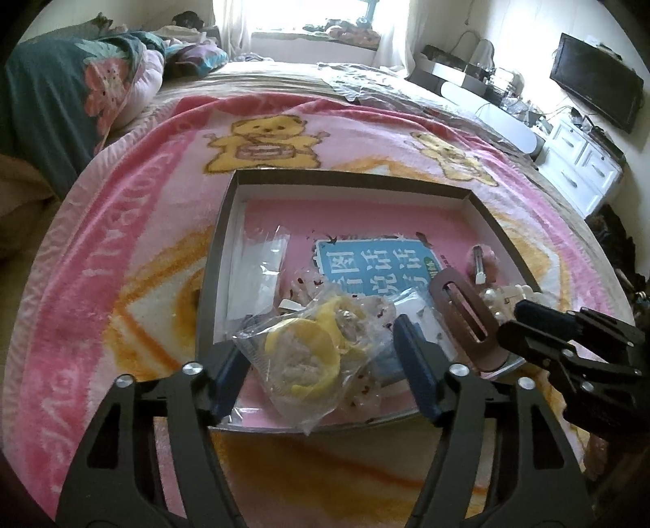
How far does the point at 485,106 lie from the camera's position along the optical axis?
1.350 meters

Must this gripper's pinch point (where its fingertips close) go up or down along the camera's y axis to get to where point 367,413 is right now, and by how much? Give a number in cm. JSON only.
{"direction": "down", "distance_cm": 4.5}

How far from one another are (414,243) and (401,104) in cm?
58.4

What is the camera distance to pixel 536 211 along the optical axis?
0.391m

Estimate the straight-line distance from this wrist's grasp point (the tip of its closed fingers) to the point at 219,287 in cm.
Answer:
8.1

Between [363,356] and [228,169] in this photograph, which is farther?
[228,169]

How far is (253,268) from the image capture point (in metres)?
0.194

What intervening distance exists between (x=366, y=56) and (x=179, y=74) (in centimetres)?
218.1

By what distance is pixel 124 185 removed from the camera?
248 mm

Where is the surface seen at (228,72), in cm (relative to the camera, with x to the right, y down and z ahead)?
(-42.3, -82.9, 82.2)

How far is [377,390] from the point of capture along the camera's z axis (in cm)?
11.9

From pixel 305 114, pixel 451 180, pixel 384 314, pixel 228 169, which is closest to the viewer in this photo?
pixel 384 314

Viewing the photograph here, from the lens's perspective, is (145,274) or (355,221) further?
(355,221)

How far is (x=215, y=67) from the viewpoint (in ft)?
2.747

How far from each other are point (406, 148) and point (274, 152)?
0.250 metres

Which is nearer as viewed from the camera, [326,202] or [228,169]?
[326,202]

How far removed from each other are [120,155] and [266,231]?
11.70 inches

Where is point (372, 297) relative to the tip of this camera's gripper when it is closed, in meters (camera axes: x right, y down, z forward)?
(0.033, -0.009, 0.038)

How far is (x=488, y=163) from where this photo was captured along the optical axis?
0.492 m

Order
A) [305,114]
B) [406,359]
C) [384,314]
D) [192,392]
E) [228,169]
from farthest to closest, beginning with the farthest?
1. [305,114]
2. [228,169]
3. [384,314]
4. [406,359]
5. [192,392]

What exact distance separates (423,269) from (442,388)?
17.1cm

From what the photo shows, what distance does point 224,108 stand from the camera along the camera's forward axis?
1.328 ft

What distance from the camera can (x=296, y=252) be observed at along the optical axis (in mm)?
219

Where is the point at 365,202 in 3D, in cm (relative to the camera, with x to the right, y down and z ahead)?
(4.7, -6.4, 28.0)

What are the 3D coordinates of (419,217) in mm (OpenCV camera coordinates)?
(115, -50, 284)

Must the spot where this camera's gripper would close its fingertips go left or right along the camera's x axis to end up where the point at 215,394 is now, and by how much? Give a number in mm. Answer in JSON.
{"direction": "left", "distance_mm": 35}

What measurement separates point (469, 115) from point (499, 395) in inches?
50.68
